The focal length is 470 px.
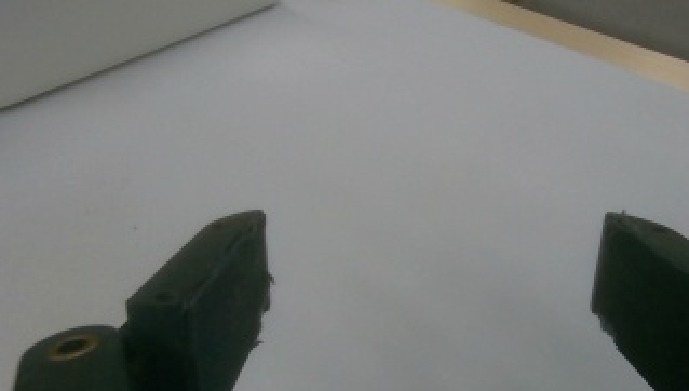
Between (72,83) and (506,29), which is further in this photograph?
(506,29)

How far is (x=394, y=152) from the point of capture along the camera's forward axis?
0.962 feet

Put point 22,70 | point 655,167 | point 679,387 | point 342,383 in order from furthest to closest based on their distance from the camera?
1. point 22,70
2. point 655,167
3. point 342,383
4. point 679,387

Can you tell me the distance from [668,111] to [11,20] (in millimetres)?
436

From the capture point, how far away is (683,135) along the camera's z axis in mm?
292

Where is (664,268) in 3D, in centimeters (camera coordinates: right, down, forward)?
(5.4, 1.2, 7.4)

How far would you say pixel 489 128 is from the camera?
30.6 centimetres

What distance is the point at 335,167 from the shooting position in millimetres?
286

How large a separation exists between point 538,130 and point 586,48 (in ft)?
0.587

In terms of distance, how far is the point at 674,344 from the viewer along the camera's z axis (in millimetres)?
72

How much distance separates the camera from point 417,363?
7.65 inches

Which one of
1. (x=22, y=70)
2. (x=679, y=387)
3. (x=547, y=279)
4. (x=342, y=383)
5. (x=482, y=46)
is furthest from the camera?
(x=482, y=46)

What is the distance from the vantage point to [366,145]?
0.299 metres

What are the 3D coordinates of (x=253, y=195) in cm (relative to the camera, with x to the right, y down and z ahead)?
(-5.0, 0.0, 27.1)

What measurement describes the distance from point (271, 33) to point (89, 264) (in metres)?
0.248

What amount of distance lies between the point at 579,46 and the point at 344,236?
327 millimetres

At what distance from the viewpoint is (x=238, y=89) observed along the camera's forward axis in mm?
350

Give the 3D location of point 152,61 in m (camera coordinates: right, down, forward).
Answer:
(-0.147, -0.103, 0.379)

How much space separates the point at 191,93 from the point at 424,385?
261 mm

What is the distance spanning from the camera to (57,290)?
0.231m

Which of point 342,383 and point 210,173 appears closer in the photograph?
point 342,383

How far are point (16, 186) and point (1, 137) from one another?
55 mm

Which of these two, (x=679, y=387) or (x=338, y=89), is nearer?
(x=679, y=387)
